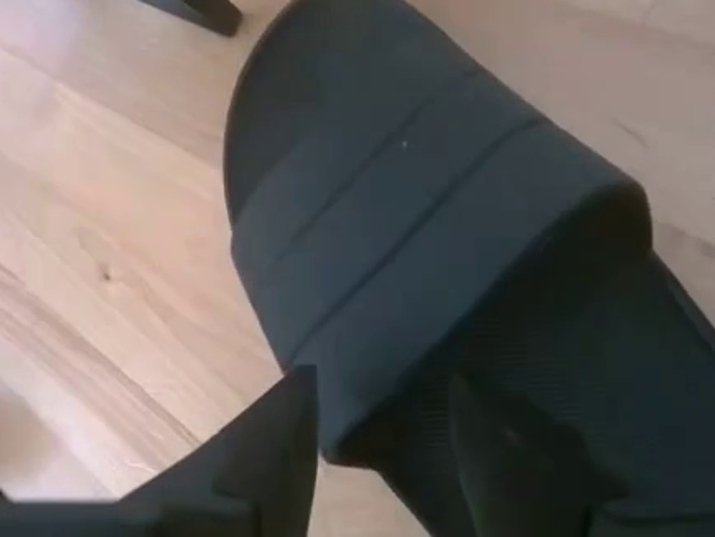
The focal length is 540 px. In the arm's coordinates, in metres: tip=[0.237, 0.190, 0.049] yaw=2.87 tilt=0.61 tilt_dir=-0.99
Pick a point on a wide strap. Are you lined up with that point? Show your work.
Wide strap: at (425, 247)
Where the gripper would land if it went straight down: (392, 385)
Offset right in the image: about 0.007 m
Offset up in the image: about 0.028 m
Image right, in the arm's axes = (cos(yaw), sin(yaw)) = (cos(2.87), sin(2.87)) = (-0.963, 0.268)
Image up, in the arm's axes = (-sin(yaw), cos(yaw)) = (-0.268, -0.963)
Move = offset right * image right + offset up * image up = 0.007 * (-0.963, 0.268) + 0.028 * (-0.268, -0.963) = (-0.014, -0.025) m
Goal = tip + move = (0.237, 0.190) + (-0.014, -0.025) = (0.223, 0.165) m
Length of the move = sqrt((-0.014)^2 + (-0.025)^2) = 0.029 m
Lined up (within 0.02 m)? 0.029 >= 0.02, so no
